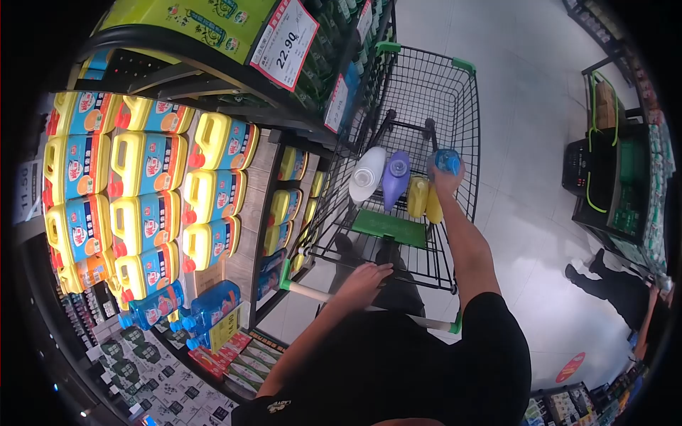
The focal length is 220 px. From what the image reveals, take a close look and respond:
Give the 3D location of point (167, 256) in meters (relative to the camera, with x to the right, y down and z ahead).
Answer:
(-0.512, 0.086, 0.457)

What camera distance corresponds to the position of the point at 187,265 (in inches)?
18.88

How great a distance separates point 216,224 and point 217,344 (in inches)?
16.55

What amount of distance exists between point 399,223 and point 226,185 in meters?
0.563

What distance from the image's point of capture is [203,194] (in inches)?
18.37

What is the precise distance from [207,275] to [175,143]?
1.507ft

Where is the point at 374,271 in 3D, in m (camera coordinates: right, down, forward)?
(0.065, 0.112, 0.526)

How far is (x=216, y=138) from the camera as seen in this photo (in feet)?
1.416

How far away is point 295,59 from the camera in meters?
0.252

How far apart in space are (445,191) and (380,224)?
0.821 feet

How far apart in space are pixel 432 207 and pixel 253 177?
0.652 m

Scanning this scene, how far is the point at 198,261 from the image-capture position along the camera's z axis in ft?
1.677

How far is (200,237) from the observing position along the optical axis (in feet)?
1.629

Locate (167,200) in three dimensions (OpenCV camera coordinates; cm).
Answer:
(-46.4, -6.6, 41.6)

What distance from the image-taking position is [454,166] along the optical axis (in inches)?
23.42

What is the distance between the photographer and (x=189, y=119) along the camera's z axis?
1.322 ft

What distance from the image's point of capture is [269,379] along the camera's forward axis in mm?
359
